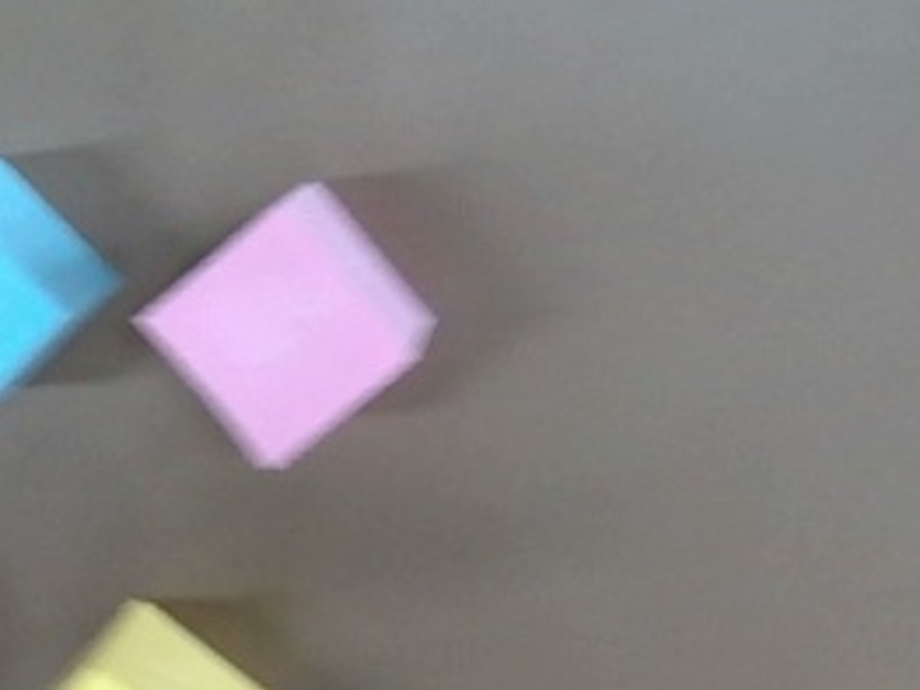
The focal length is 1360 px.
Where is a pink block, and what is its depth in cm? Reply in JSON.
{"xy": [292, 327], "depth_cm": 42.5}
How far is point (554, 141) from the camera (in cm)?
46.3
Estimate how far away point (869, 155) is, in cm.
46.4
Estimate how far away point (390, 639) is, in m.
0.527
